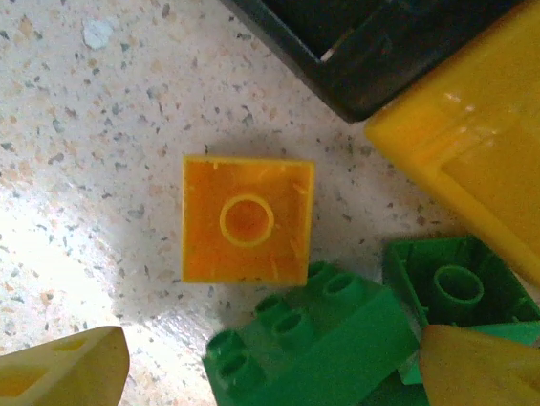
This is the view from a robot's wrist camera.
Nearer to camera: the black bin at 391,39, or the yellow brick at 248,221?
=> black bin
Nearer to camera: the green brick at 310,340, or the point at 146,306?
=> green brick at 310,340
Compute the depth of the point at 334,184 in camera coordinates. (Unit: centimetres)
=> 11.4
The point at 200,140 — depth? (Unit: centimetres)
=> 10.9
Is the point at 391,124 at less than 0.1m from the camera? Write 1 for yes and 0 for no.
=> 1
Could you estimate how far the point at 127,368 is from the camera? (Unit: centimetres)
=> 9.3
